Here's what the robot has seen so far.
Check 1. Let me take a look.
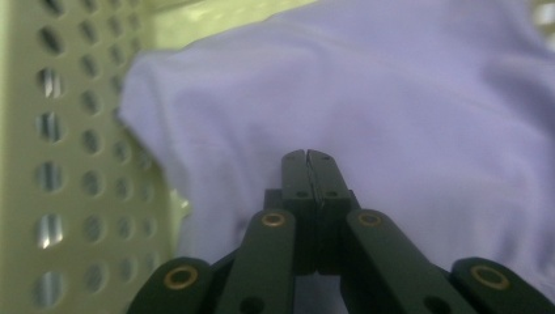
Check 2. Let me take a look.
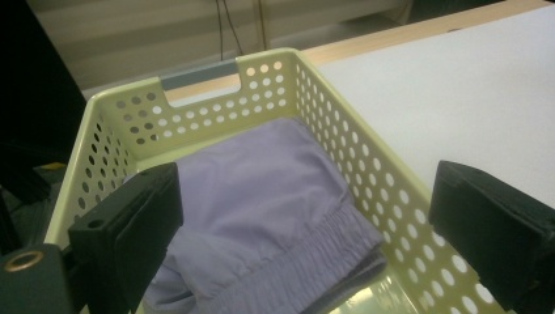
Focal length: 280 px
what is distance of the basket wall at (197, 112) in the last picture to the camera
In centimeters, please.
30.6
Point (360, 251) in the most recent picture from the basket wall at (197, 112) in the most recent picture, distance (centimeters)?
21.6
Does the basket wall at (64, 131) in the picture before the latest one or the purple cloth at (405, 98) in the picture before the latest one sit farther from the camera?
purple cloth
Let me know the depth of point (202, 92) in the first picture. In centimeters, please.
10.1
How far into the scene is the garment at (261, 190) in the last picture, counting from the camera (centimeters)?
24.3
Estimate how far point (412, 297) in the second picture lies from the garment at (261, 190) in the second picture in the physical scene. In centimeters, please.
13.5
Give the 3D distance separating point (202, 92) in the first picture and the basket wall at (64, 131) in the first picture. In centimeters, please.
4.4
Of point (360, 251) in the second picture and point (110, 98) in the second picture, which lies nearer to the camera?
point (360, 251) in the second picture
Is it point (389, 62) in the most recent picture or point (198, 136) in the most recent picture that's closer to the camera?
point (198, 136) in the most recent picture
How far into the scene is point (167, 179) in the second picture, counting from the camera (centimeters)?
8.5
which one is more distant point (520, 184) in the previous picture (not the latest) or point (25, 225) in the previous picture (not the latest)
point (520, 184) in the previous picture (not the latest)
